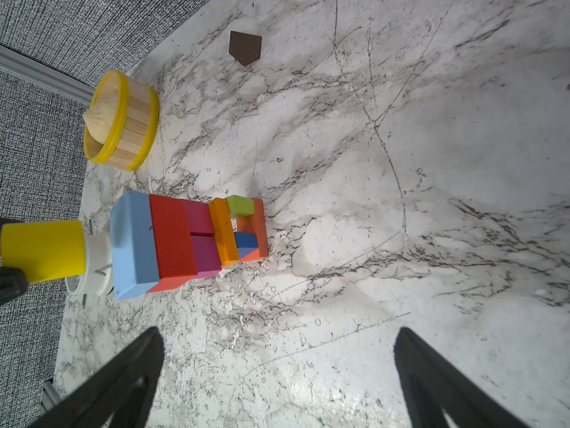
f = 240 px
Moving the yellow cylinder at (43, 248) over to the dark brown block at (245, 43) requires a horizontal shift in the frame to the right.
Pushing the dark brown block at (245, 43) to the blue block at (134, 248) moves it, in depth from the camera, closer
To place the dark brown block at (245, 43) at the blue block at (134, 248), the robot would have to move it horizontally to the left in the image.
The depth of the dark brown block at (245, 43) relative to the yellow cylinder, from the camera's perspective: farther.
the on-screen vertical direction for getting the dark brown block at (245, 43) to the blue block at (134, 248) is down
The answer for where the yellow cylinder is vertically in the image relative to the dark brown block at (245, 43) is down.
